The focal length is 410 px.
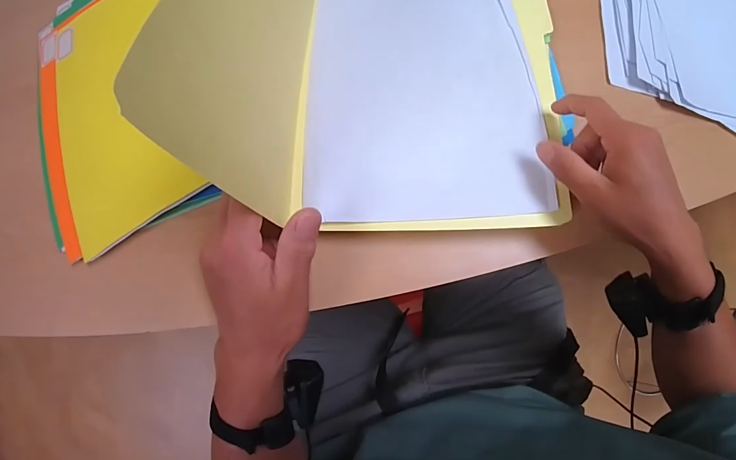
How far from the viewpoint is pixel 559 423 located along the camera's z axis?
326 millimetres

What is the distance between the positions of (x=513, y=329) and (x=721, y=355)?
27.3 cm

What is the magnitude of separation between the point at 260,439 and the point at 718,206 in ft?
5.791

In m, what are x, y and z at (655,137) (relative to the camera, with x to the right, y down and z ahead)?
(0.216, -0.066, 0.248)

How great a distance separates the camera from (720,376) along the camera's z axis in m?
0.249

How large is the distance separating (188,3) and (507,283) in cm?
51.3

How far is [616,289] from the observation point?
0.996ft

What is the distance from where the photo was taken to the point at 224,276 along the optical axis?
10.32 inches

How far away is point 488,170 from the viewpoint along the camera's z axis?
1.032 feet

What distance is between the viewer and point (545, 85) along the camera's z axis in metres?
0.331

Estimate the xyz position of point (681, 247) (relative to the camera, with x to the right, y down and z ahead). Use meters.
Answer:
(0.229, 0.022, 0.239)

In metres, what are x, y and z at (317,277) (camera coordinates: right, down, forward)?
(-0.041, 0.038, 0.327)

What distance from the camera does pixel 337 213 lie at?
1.028ft

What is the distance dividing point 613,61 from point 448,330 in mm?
397

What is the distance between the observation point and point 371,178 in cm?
31.5

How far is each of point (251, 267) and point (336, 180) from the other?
0.101m

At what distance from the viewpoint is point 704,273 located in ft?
0.797

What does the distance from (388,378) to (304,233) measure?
0.266m
